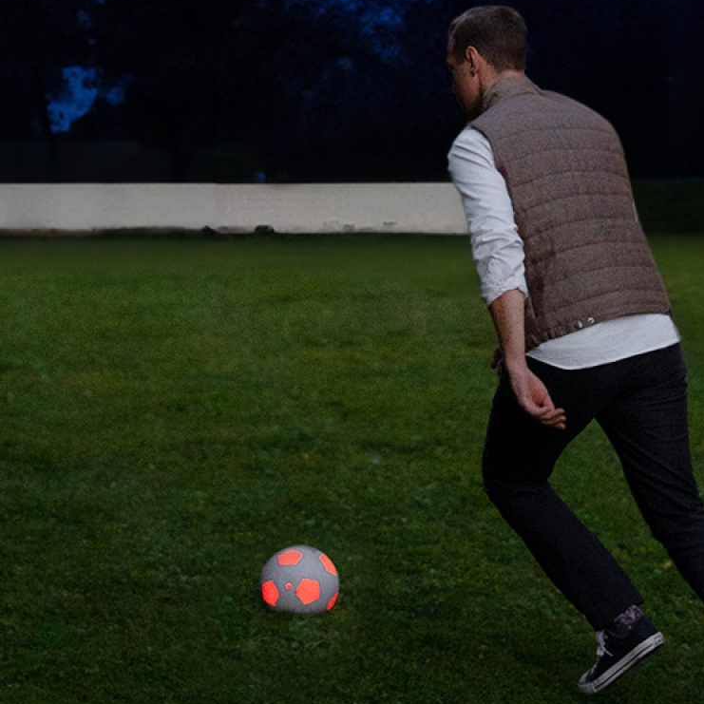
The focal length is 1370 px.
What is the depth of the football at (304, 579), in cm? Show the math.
Endpoints: (260, 579), (338, 579)
Actual size ≈ 29.3 cm
Size in the image = 338 − 260 = 78 px
Depth = focal length × actual size ÷ size in the image = 1370 × 29.3 ÷ 78 = 514.6 cm
